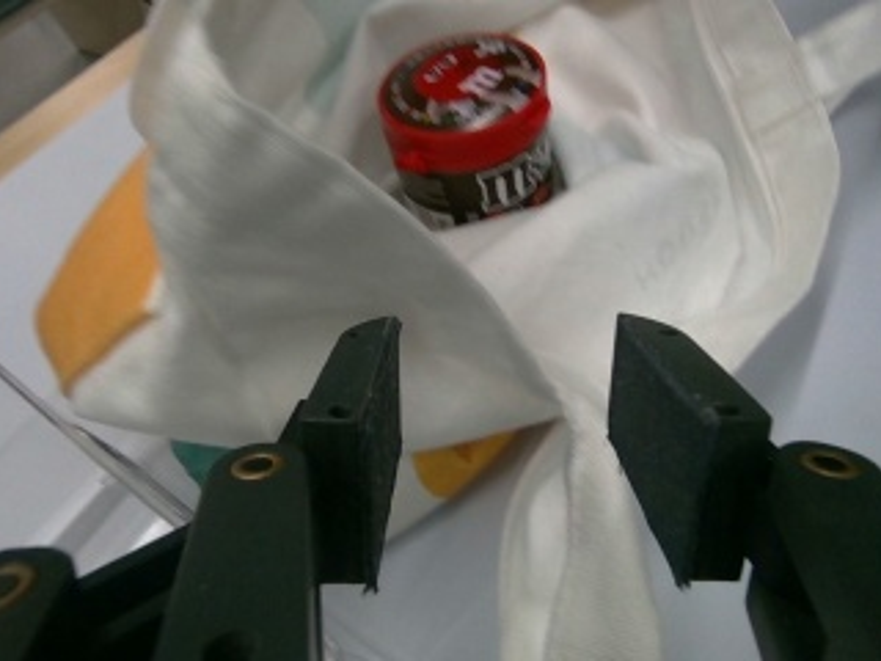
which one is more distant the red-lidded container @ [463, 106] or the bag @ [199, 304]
red-lidded container

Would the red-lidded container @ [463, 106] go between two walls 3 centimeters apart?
No.

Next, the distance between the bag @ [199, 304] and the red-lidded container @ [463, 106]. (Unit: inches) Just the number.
4.5

